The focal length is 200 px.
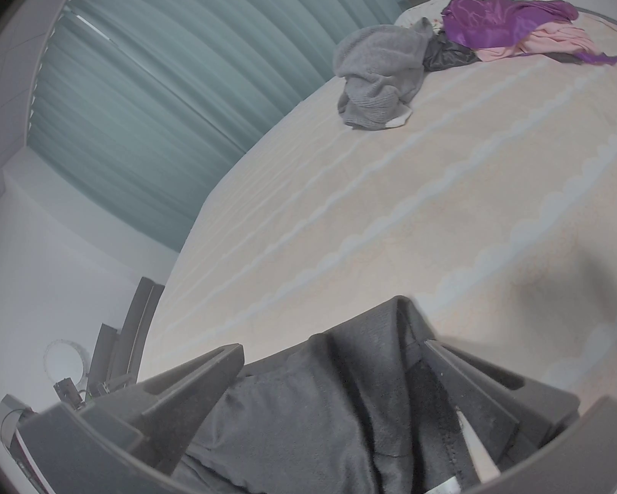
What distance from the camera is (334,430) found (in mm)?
90

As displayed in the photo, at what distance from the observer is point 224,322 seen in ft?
0.858

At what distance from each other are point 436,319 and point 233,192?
2.296 ft

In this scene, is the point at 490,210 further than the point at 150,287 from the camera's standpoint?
No

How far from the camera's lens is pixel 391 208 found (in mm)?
160

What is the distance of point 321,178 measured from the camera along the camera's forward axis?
0.274 metres

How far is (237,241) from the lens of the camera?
377 mm

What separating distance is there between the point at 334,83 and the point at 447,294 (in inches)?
35.25

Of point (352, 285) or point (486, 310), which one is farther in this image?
point (352, 285)

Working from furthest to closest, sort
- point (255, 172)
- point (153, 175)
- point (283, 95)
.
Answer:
point (153, 175) > point (283, 95) > point (255, 172)

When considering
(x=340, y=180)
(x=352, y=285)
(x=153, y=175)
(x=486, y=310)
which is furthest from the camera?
(x=153, y=175)

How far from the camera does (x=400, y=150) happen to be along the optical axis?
18.9 cm

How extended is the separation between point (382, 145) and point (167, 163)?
188.4cm

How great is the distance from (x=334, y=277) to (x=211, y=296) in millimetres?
273

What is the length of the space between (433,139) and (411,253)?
0.133 meters

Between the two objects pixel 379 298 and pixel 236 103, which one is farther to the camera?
pixel 236 103

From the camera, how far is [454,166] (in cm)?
13.3

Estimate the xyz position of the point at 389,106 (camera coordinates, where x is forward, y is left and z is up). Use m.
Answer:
(0.201, -0.097, 0.176)

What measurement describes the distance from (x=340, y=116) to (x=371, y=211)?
28.5 cm

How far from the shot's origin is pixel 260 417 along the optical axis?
0.127m

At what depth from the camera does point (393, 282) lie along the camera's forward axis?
127mm

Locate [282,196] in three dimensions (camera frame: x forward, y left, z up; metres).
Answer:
(0.335, 0.045, 0.086)

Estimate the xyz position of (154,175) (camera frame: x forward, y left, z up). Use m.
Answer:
(1.496, 1.414, 0.643)
